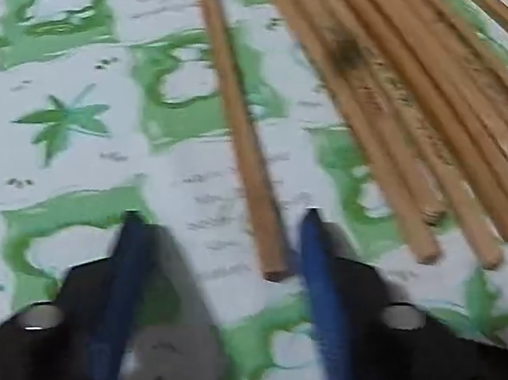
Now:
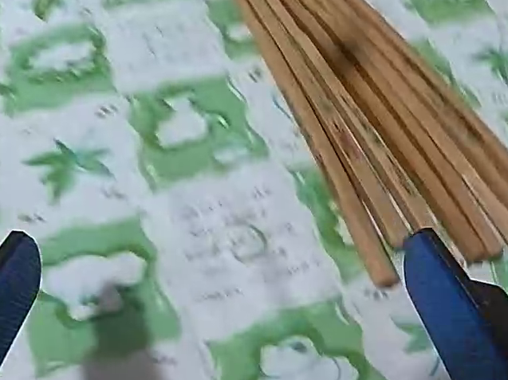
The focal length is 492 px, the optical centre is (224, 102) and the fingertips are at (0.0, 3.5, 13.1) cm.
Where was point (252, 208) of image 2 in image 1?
[265, 173]
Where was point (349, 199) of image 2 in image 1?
[379, 164]
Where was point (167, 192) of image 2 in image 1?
[171, 154]
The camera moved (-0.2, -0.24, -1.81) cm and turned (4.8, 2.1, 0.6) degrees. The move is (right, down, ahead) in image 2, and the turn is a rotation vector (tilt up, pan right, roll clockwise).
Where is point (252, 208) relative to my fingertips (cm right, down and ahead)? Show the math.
Same point in image 1: (265, 173)
Lens distortion: small
With the camera's turn undone = (265, 173) rotated by (-4.8, -2.1, -0.6) degrees = (248, 215)
Shift in y = 215 - 208 = 7 px, too small to triangulate
Depth by eye ≈ 15.4 cm
Right of the camera = (x - centre x) * depth / focal length = (252 - 224) * 15.4 / 492 = 0.9 cm
Down from the camera = (y - centre y) * depth / focal length = (208 - 102) * 15.4 / 492 = 3.3 cm
From the fingertips = (right, down, depth) - fingertips = (0.9, 3.3, 15.4) - (0.0, 3.5, 13.1) = (0.9, -0.2, 2.3) cm
Between the fingers? no
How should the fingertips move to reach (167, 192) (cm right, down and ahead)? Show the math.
Same point in image 1: (171, 154)
Lens distortion: small
With the camera's turn undone = (171, 154) rotated by (-4.8, -2.1, -0.6) degrees = (153, 197)
Shift in x = 153 - 167 = -14 px
Pixels from centre = 153 - 224 = -71 px
Depth = (focal length * move right - pixels from centre * move ahead) / shift = (492 * (-0.2) - (-71) * (-1.81)) / (-14) = (-98.4 - 128.51) / (-14) = -226.91 / (-14) = 16.2 cm
Right of the camera = (x - centre x) * depth / focal length = (167 - 224) * 16.2 / 492 = -1.9 cm
Down from the camera = (y - centre y) * depth / focal length = (192 - 102) * 16.2 / 492 = 3.0 cm
From the fingertips = (right, down, depth) - fingertips = (-1.9, 3.0, 16.2) - (0.0, 3.5, 13.1) = (-1.9, -0.5, 3.1) cm
Between the fingers? no
